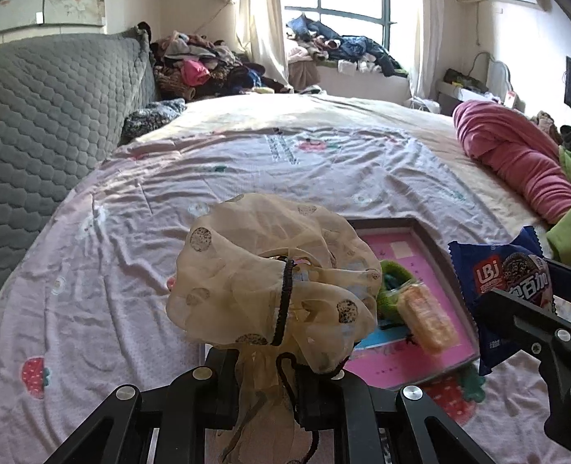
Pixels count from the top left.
Would the point at x=346, y=348 be farther from the viewpoint than the point at x=103, y=179?
=> No.
how far away is the point at x=155, y=101 from the camera in this shot
=> 118.1 centimeters.
Between the point at x=254, y=73 and the point at x=340, y=311, which is nearer the lens?
=> The point at x=340, y=311.
is the point at x=282, y=265 further away than 5 centimeters from cam
=> Yes.
What is the depth value of the point at x=361, y=397?
=> 6.3 centimeters.
What distance separates the point at x=340, y=311 from the point at x=254, y=73?
=> 195.8 centimeters.
Roughly how far is the point at x=103, y=179 from the point at x=346, y=348 in the actual scene?
=> 65.0 centimeters.
